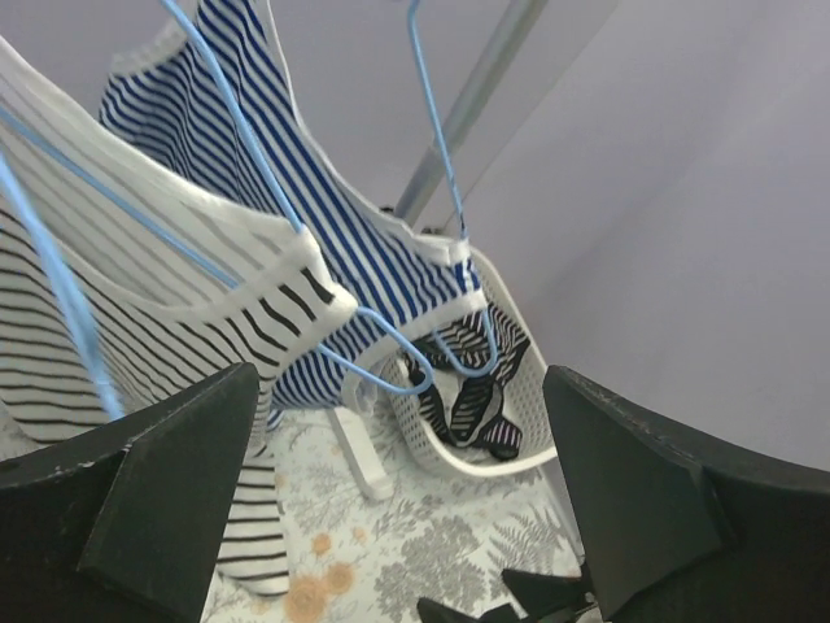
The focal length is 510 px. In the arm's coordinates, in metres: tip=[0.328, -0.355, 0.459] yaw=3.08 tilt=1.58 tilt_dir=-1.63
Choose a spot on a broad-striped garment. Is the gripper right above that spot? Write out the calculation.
Broad-striped garment: pixel (162, 104)
Going straight down, the gripper lands at: (159, 619)
Gap right in the image: about -0.128 m
Gap up in the image: about 0.273 m
Image right, in the arm's axes = (cos(yaw), sin(yaw)) = (cos(3.08), sin(3.08)) = (-0.998, 0.062)
Image up, in the arm's axes = (-sin(yaw), cos(yaw)) = (-0.062, -0.998)
Move = gap right * image right + gap up * image up = -0.128 * (-0.998, 0.062) + 0.273 * (-0.062, -0.998) = (0.111, -0.280) m
New position = tip + move = (0.328, -0.355) + (0.111, -0.280) = (0.439, -0.635) m
Distance to move = sqrt(0.111^2 + (-0.280)^2) = 0.301 m
Lined up (within 0.02 m)? 0.301 >= 0.02, so no
